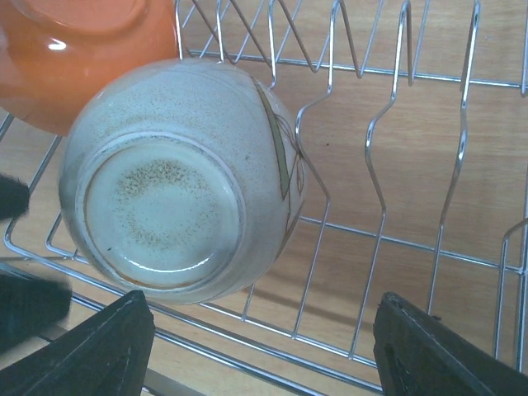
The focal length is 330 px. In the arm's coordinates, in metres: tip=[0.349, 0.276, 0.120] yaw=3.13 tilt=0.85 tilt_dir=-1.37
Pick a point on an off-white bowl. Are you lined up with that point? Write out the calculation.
Off-white bowl: pixel (184, 175)
Going straight down, the gripper lands at: (305, 317)
Offset right in the image ≈ -0.025 m
Offset up in the image ≈ 0.042 m
Image right, in the arm's axes = (cos(yaw), sin(yaw)) = (cos(3.13), sin(3.13)) = (-1.000, 0.012)
Image up, in the arm's axes = (-sin(yaw), cos(yaw)) = (-0.012, -1.000)
Move = offset right * image right + offset up * image up = -0.025 * (-1.000, 0.012) + 0.042 * (-0.012, -1.000) = (0.024, -0.042) m
Target = tip + move = (0.349, 0.276) + (0.024, -0.042) = (0.373, 0.234) m
Distance to move = sqrt(0.024^2 + (-0.042)^2) = 0.048 m
Lined up (within 0.02 m)? 0.048 >= 0.02, so no
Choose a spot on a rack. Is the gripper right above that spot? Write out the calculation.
Rack: pixel (63, 259)
Going straight down, the gripper lands at: (305, 317)
Offset right in the image ≈ -0.181 m
Offset up in the image ≈ 0.040 m
Image right, in the arm's axes = (cos(yaw), sin(yaw)) = (cos(3.13), sin(3.13)) = (-1.000, 0.012)
Image up, in the arm's axes = (-sin(yaw), cos(yaw)) = (-0.012, -1.000)
Move = offset right * image right + offset up * image up = -0.181 * (-1.000, 0.012) + 0.040 * (-0.012, -1.000) = (0.181, -0.042) m
Target = tip + move = (0.349, 0.276) + (0.181, -0.042) = (0.530, 0.234) m
Distance to move = sqrt(0.181^2 + (-0.042)^2) = 0.186 m
Lined up (within 0.02 m)? 0.186 >= 0.02, so no
